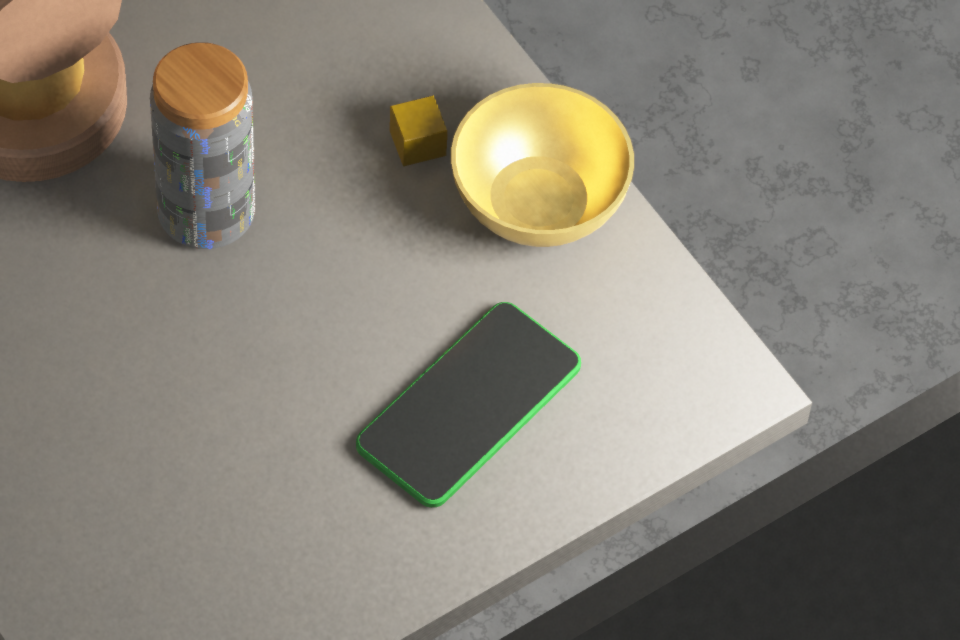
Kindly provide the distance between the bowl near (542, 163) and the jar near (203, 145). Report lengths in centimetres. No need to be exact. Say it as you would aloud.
Twenty-six centimetres
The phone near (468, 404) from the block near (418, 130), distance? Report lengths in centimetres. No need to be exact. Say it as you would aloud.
Twenty centimetres
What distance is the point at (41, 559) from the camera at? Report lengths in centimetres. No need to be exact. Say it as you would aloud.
Two hundred sixteen centimetres
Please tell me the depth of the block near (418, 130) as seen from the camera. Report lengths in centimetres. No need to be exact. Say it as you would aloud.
Two hundred thirty centimetres
